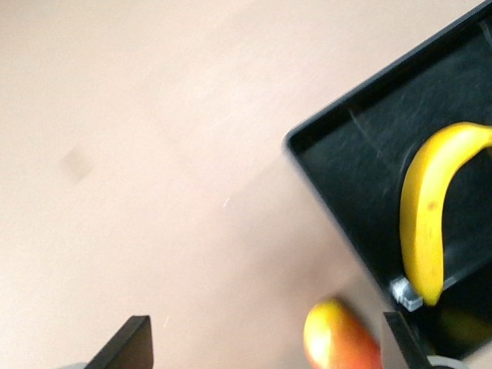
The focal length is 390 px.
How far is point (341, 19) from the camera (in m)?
0.395
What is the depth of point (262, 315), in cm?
41.8
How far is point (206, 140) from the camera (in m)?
0.402
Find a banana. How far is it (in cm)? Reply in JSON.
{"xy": [458, 141], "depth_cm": 38.2}
